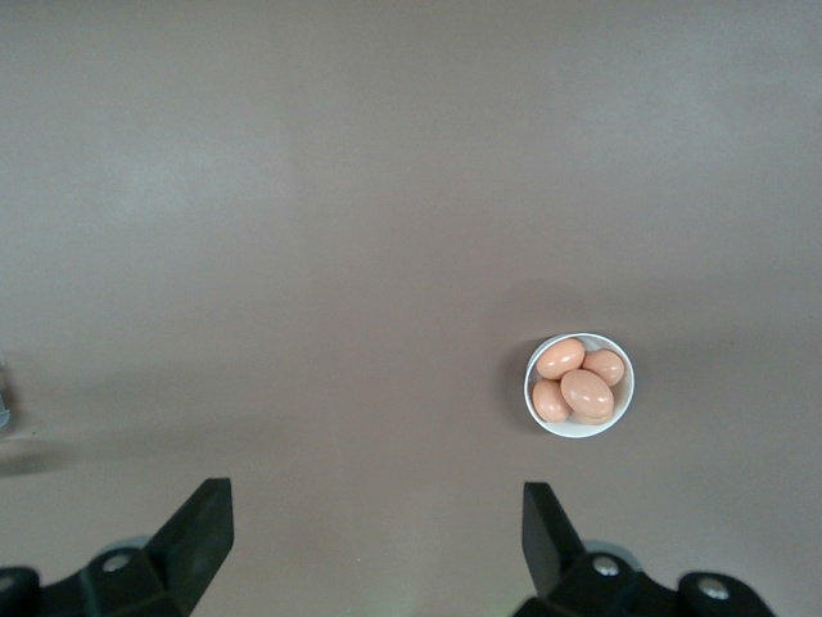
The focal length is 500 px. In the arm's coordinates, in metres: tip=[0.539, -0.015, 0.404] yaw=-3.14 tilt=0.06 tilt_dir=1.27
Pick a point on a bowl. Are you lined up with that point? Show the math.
Bowl: at (529, 393)
Going straight down, the gripper lands at: (407, 302)
Error right in the image ≈ 0.137 m
Error up in the image ≈ -0.104 m
Image right, in the arm's axes = (cos(yaw), sin(yaw)) = (cos(-3.14), sin(-3.14)) = (-1.000, -0.002)
Image up, in the arm's axes = (-sin(yaw), cos(yaw)) = (0.002, -1.000)
Move = error right · image right + error up · image up = 0.137 · (-1.000, -0.002) + (-0.104) · (0.002, -1.000) = (-0.137, 0.104) m
New position = tip + move = (0.539, -0.015) + (-0.137, 0.104) = (0.402, 0.089) m
Length of the move = √((-0.137)² + 0.104²) = 0.172 m
Lined up (within 0.02 m)? 0.172 ≥ 0.02, so no
